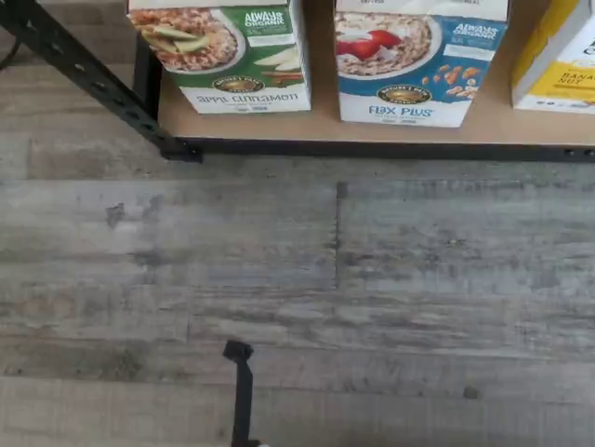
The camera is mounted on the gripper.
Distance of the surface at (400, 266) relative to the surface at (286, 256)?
0.136 meters.
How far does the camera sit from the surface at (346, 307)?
0.660 meters.
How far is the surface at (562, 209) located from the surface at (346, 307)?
0.273 meters.
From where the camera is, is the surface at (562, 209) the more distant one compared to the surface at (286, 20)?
Yes.
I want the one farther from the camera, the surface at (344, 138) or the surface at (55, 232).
The surface at (55, 232).
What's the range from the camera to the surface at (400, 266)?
0.659 meters.
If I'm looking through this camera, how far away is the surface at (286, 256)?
0.676 meters.
